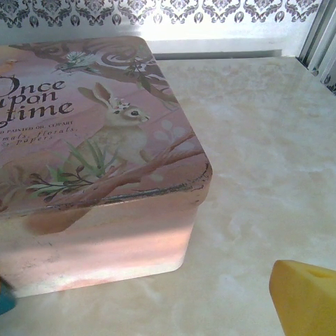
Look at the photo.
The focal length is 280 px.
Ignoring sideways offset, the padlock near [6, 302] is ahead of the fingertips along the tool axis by 3.9 centimetres.
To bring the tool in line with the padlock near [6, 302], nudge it left.
